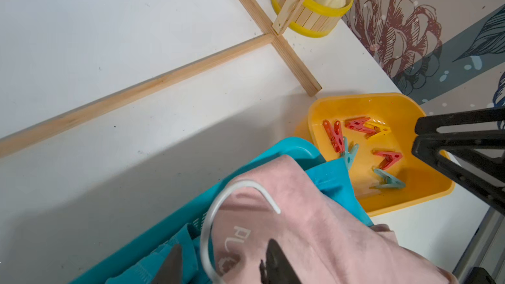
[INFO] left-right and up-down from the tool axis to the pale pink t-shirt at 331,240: Right 9.1 cm, down 7.1 cm
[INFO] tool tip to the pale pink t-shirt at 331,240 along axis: 5.9 cm
